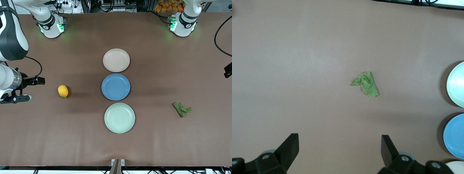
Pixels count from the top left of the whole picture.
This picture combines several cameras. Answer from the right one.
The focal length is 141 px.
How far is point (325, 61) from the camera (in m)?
0.61
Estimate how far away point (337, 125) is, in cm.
62.1
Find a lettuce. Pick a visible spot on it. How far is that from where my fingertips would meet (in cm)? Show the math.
Where the fingertips would meet: pixel (340, 141), depth ≈ 16.4 cm
Lettuce: pixel (366, 83), depth ≈ 59.2 cm
Forward = object depth − fingertip depth = 59.2 − 16.4 = 42.8 cm
Right of the fingertips ≈ 8.2 cm
Down from the fingertips ≈ -8.2 cm
Distance = √(forward² + right² + down²) = √(42.8² + 8.2² + (-8.2)²) = 44.3 cm
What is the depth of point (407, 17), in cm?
58.1
